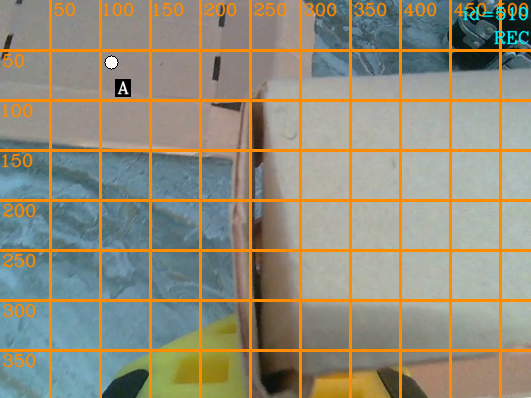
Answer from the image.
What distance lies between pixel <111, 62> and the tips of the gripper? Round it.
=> 9 inches
